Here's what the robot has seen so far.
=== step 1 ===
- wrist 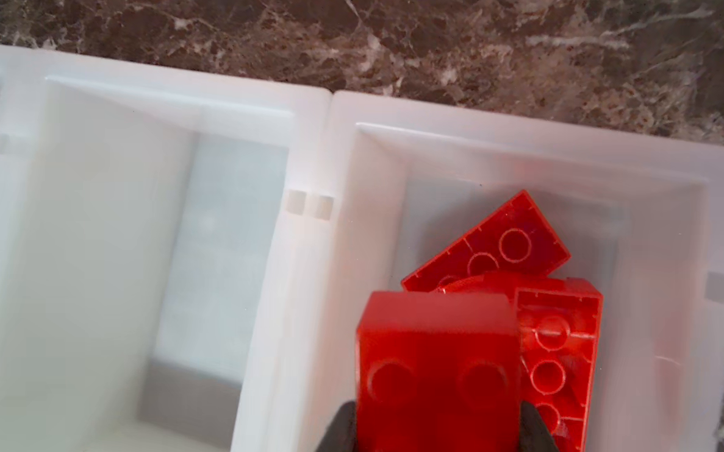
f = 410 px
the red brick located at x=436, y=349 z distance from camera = 7.5 cm
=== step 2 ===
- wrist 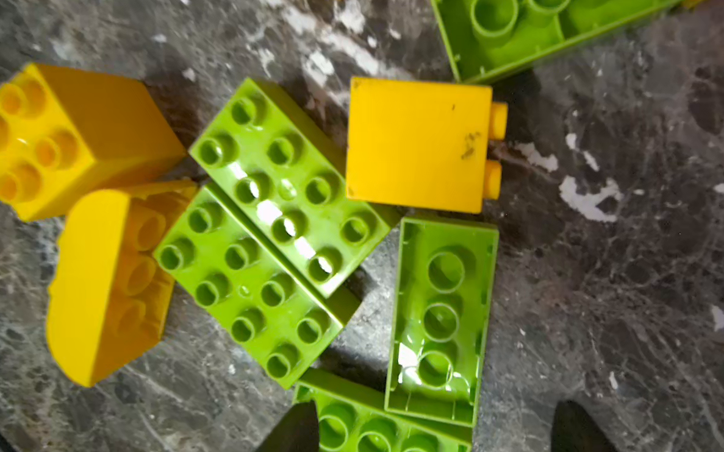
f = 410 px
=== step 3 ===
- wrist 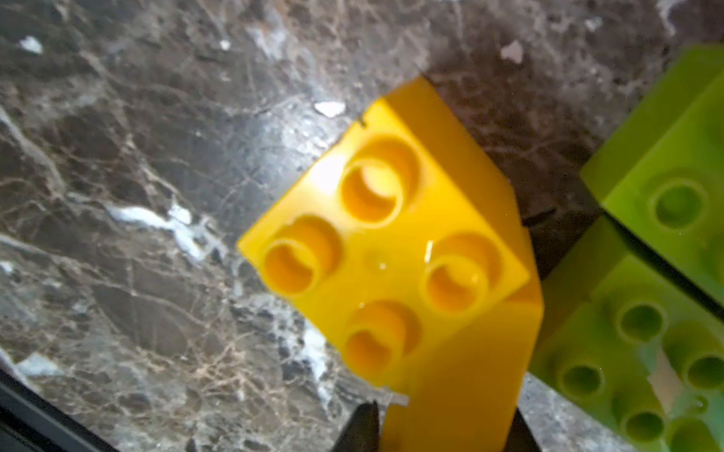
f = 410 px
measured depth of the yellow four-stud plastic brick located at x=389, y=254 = 5.8 cm
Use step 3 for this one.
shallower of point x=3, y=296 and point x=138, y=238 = point x=138, y=238
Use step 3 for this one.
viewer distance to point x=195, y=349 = 13.3 cm
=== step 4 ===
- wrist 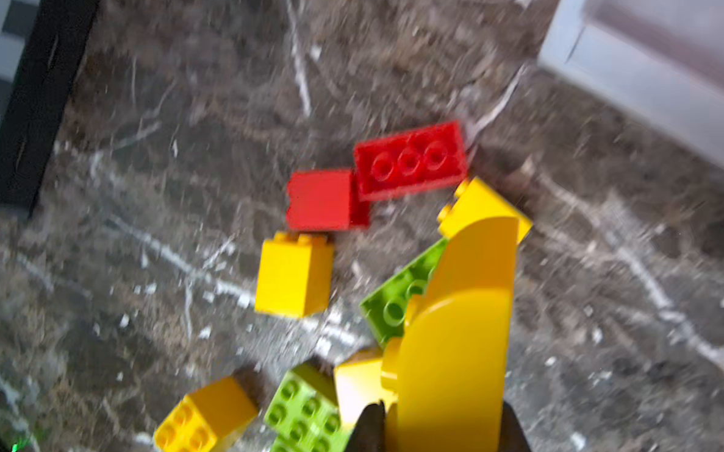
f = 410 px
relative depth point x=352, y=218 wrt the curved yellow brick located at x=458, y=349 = 16.9 cm
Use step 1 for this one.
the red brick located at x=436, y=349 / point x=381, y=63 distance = 16.5 cm
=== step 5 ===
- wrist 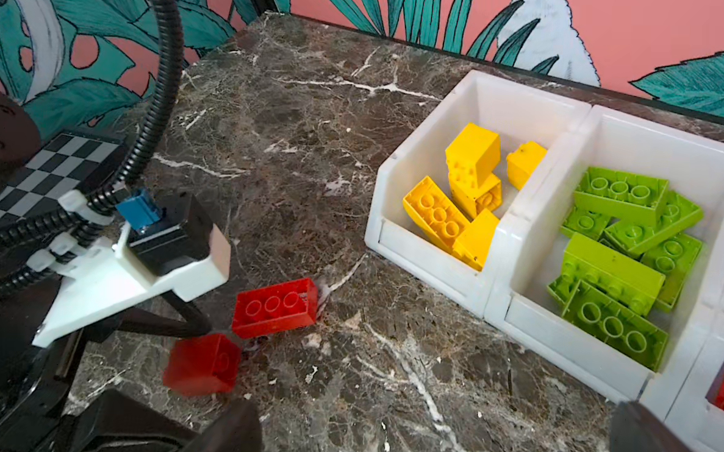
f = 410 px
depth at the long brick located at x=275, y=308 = 35.9 cm
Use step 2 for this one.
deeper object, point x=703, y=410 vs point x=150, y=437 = point x=150, y=437
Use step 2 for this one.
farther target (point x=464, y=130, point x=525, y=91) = point x=525, y=91
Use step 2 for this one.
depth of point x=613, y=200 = 12.5 cm
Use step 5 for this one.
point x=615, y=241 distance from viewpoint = 29.4 cm
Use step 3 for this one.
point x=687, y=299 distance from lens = 6.8 cm
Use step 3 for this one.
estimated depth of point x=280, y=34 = 9.0 cm
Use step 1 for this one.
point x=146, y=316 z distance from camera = 23.4 cm
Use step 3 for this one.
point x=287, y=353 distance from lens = 12.5 cm
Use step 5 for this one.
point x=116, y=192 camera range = 21.6 cm
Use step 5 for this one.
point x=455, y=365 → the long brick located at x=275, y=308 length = 15.1 cm
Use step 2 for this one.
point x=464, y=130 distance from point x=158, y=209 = 10.9 cm
